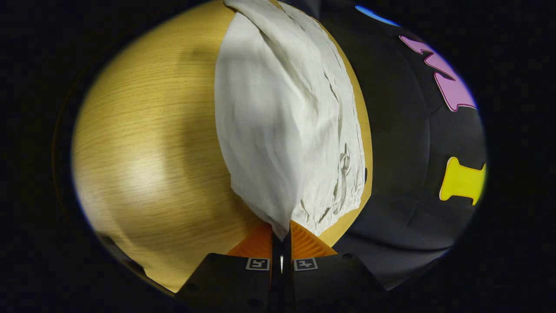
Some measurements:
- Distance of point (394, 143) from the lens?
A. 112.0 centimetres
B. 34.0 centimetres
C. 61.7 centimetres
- B. 34.0 centimetres
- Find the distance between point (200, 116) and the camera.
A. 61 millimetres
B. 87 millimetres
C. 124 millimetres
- B. 87 millimetres
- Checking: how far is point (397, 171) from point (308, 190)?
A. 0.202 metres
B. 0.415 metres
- B. 0.415 metres
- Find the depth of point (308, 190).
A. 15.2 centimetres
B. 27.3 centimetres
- A. 15.2 centimetres
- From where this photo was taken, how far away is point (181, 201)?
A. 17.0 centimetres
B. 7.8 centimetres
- B. 7.8 centimetres
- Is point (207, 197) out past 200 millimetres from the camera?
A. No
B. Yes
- A. No
